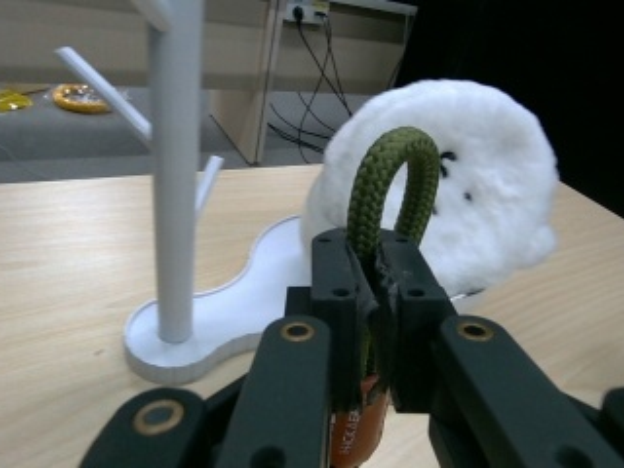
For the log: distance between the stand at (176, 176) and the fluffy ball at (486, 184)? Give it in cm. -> Close to 18.1 cm.
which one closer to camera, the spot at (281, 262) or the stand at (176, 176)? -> Pretty sure it's the stand at (176, 176).
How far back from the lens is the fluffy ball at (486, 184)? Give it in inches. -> 10.2 in or so.
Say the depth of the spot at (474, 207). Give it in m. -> Looks like 0.258 m.
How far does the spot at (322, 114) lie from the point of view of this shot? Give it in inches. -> Roughly 84.9 in from the viewpoint.
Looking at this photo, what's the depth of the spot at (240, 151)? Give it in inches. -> Approximately 75.2 in.
